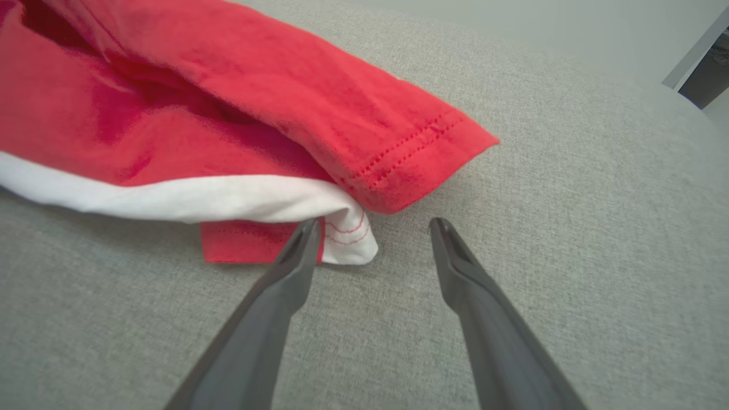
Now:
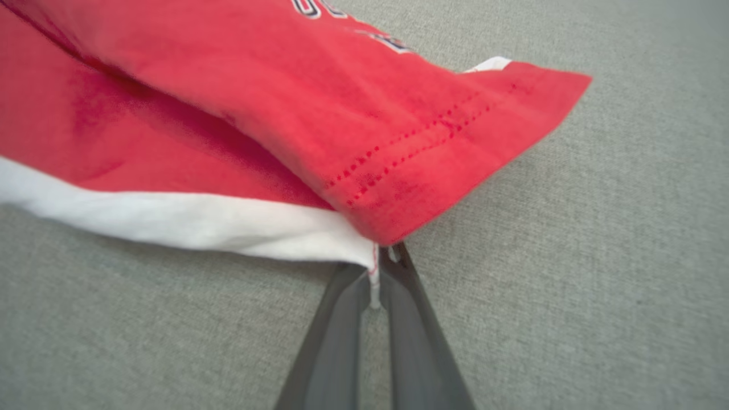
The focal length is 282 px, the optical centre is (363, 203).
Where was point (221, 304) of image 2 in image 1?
[184, 317]
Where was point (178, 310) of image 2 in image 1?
[146, 323]
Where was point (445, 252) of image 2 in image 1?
[376, 269]
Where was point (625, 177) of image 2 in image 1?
[527, 206]
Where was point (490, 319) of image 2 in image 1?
[409, 323]
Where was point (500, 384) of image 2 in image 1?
[415, 375]
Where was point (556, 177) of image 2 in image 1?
[471, 207]
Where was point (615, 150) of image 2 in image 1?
[522, 183]
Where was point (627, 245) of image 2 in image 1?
[524, 261]
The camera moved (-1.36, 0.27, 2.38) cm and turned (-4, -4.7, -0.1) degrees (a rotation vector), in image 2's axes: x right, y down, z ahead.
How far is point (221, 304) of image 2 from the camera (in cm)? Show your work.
Same point in image 1: (184, 317)
Lens distortion: small
Without the rotation = (184, 317) rotated by (4, 4.7, 0.1) degrees = (219, 290)
Parallax in y = 290 - 304 = -14 px
Pixels from centre = 290 - 203 = 87 px
Depth = (focal length · move down - pixels from centre · move ahead) / parallax = (282 · 0.27 - 87 · 2.38) / (-14) = (76.14 - 207.06) / (-14) = -130.92 / (-14) = 9.4 cm
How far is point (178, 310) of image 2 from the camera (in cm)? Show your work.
Same point in image 1: (146, 323)
Lens distortion: small
Without the rotation = (146, 323) rotated by (4, 4.7, 0.1) degrees = (185, 294)
Parallax in y = 294 - 310 = -16 px
Pixels from centre = 294 - 203 = 91 px
Depth = (focal length · move down - pixels from centre · move ahead) / parallax = (282 · 0.27 - 91 · 2.38) / (-16) = (76.14 - 216.58) / (-16) = -140.44 / (-16) = 8.8 cm
